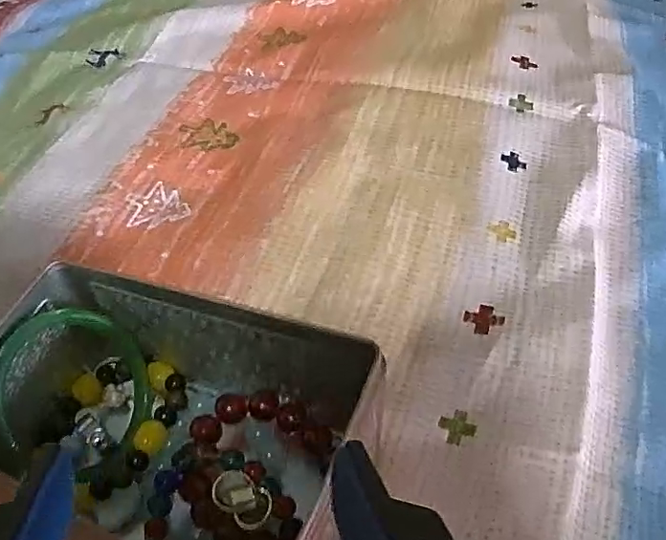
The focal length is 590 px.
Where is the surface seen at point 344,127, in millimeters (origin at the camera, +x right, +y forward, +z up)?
(10, 369, 90)

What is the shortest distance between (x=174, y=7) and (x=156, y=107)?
0.567 ft

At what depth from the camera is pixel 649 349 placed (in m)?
0.255

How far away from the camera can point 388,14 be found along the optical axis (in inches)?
18.33

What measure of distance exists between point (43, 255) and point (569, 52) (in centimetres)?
40.4

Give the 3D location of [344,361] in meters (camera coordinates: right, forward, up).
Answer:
(0.004, 0.196, -0.030)

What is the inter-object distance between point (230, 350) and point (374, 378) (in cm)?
6.8

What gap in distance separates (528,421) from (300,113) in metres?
0.246

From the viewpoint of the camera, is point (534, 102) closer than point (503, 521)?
No

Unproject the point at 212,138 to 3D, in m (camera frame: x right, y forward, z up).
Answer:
(-0.076, 0.370, 0.086)

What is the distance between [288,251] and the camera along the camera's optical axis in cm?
30.4

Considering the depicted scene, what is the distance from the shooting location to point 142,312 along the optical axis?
0.729ft

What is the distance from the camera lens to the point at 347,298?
284 mm

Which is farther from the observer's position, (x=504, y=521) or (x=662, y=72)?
(x=662, y=72)

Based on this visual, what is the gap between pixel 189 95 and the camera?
405mm

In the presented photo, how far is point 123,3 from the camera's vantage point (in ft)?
1.716

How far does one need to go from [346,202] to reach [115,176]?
14.6 cm

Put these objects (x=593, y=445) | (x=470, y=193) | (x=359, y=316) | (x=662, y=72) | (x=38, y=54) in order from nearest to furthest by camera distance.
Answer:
(x=593, y=445), (x=359, y=316), (x=470, y=193), (x=662, y=72), (x=38, y=54)

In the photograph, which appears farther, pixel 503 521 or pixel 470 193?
pixel 470 193

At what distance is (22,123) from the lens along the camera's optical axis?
40.0cm

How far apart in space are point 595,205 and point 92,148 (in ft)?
1.052

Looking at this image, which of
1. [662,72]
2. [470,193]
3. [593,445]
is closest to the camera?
[593,445]

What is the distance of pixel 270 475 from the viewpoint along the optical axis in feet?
0.713
